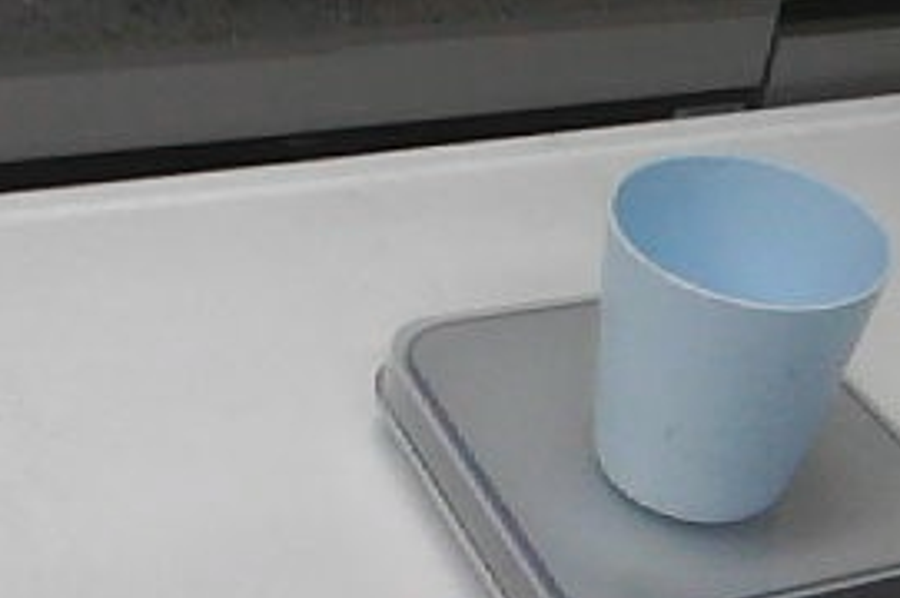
- Teleop here, how wide is the cup so I can set the jaws (mm)? Answer in JSON.
- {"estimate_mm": 65}
- Tell me the distance between the camera and the cup. I need it in mm. Answer in JSON.
- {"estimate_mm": 416}
- Tell me how long the cup is, end to end. I need it in mm. Answer in JSON.
- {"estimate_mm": 101}
